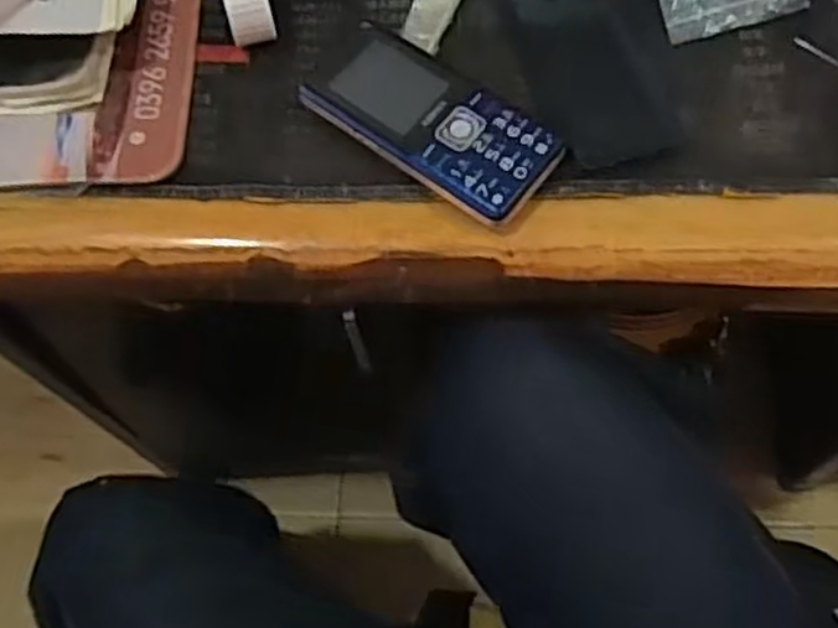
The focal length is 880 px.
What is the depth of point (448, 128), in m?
0.427
